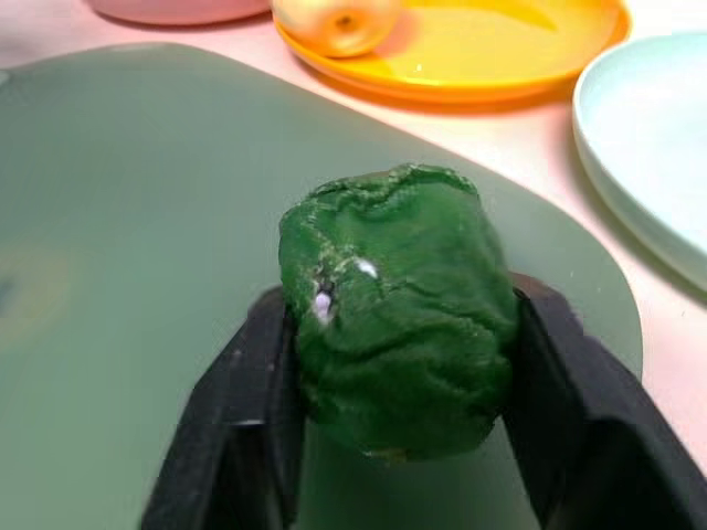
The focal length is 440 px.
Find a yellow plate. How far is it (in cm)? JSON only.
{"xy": [453, 50], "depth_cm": 25.0}
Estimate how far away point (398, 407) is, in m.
0.065
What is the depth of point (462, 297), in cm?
6.6
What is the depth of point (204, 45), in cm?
26.5
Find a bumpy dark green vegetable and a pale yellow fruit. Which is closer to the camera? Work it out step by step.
Bumpy dark green vegetable: pixel (396, 282), depth ≈ 6.5 cm
Pale yellow fruit: pixel (337, 28), depth ≈ 21.8 cm
Depths: 6.5 < 21.8
Closer: bumpy dark green vegetable
